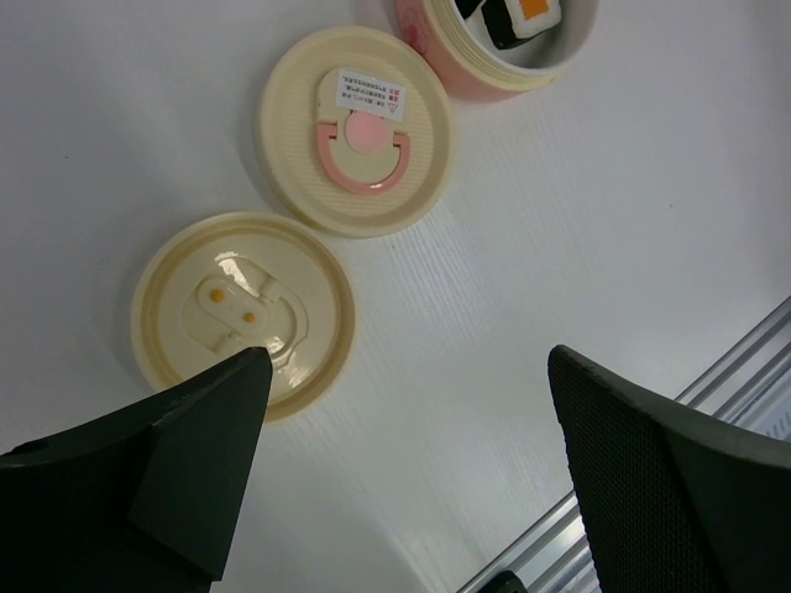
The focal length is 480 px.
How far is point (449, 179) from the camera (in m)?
0.29
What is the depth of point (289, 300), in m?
0.27
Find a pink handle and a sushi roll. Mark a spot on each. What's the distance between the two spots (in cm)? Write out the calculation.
Pink handle: pixel (328, 130), depth: about 26.1 cm
Sushi roll: pixel (514, 21), depth: about 27.9 cm
Gap in the image plane: about 12.7 cm
Depth gap = 27.9 - 26.1 = 1.8 cm
Total distance = sqrt(gap in the image plane^2 + depth gap^2) = sqrt(12.7^2 + 1.8^2) = 12.8 cm
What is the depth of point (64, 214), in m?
0.23
